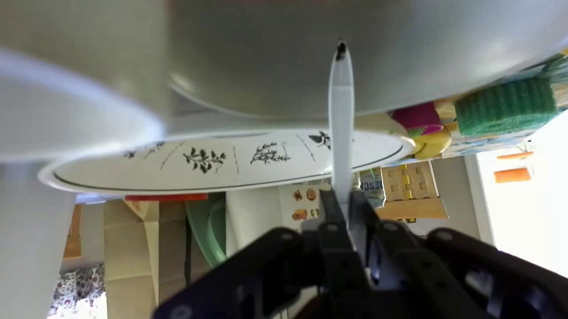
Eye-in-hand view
The spot at column 508, row 170 is how far from the camera? Round it.

2.72 m

Camera distance of the spot at column 17, row 175? Round it.

0.36 m

distance from camera to the spot at column 423, row 68? Round it.

0.16 m

Measure the spot at column 423, row 68 to the spot at column 46, row 208, straight line. Round it.

0.42 m

I'm trying to figure out if the spot at column 344, row 160 or the spot at column 46, row 208 is closer to the camera. Which?

The spot at column 344, row 160

Given the spot at column 341, row 166 and the spot at column 214, row 190, return the one farther from the camera.

The spot at column 214, row 190

